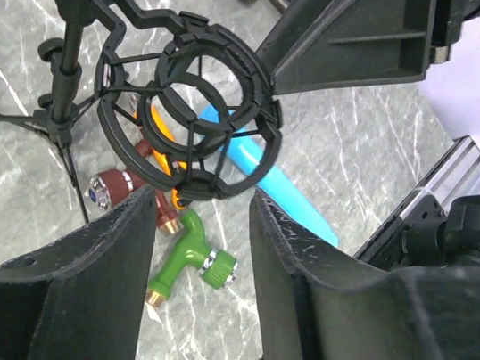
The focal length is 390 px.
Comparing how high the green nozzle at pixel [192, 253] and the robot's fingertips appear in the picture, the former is lower.
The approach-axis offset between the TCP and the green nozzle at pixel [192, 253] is 8.9 cm.
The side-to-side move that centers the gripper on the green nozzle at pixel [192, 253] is 2.2 cm left.
